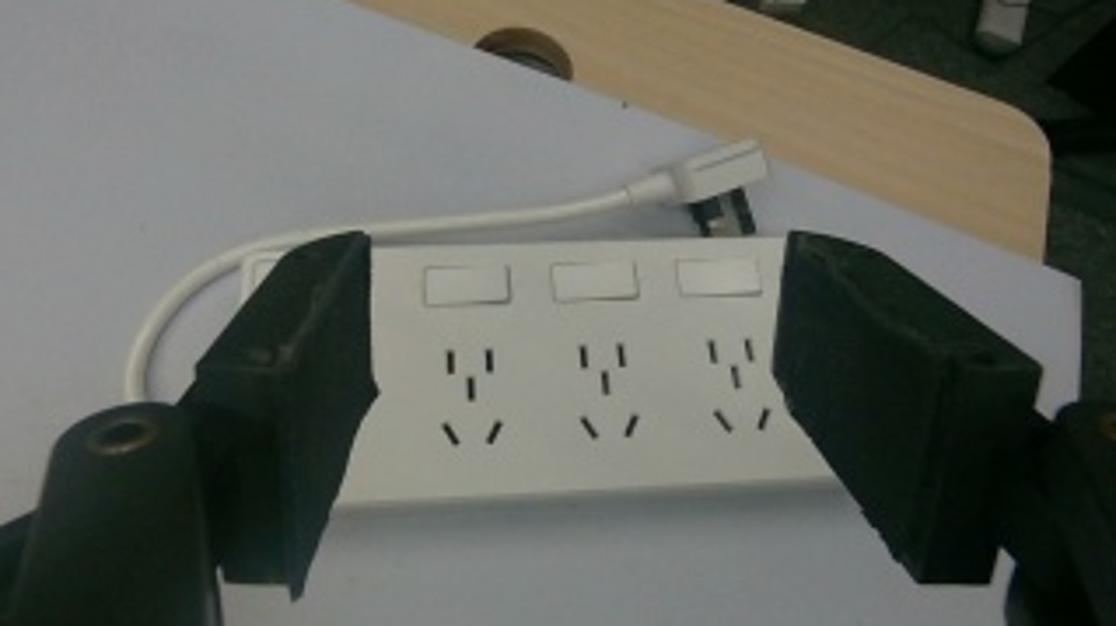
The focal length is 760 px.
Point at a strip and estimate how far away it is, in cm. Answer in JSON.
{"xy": [589, 382], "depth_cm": 24.6}
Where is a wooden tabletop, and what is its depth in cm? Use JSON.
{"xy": [743, 47], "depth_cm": 36.9}
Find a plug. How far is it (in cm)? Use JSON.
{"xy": [708, 176], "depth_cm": 27.0}
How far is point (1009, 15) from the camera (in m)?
1.12
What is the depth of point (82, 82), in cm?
31.4
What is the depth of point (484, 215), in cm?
28.0
